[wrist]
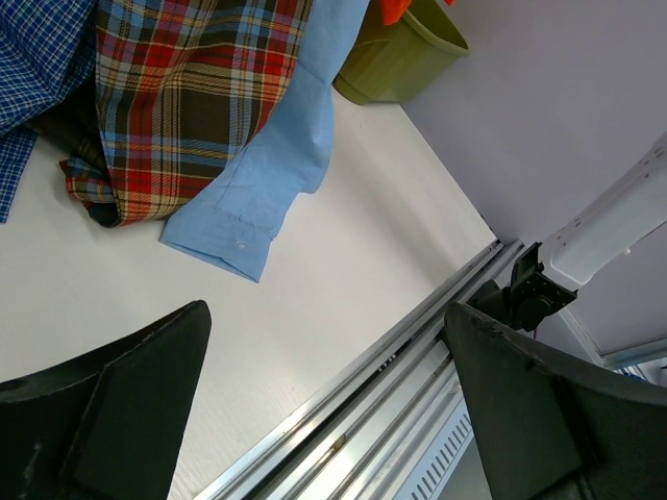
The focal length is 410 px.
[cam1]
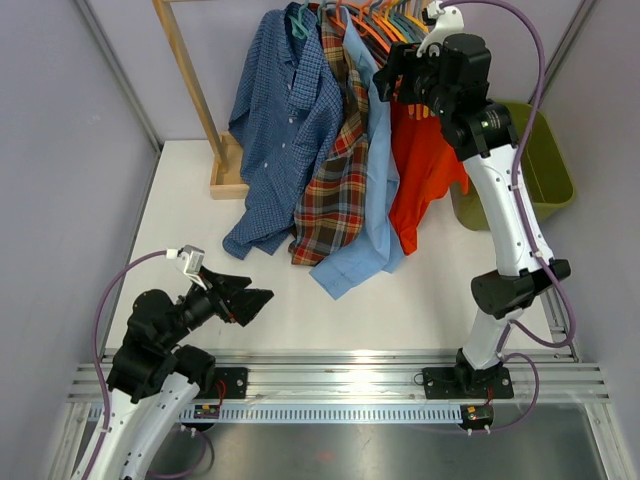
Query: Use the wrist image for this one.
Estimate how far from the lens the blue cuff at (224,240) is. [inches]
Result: That's 16.6 in.
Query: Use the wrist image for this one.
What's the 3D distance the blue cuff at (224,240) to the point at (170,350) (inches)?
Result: approx 12.7 in
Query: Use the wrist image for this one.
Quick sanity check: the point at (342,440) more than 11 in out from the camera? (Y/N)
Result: Y
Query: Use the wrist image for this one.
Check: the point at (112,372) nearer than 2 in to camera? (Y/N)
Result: N
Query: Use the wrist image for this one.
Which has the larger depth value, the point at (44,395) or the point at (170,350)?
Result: The point at (170,350) lies farther out.
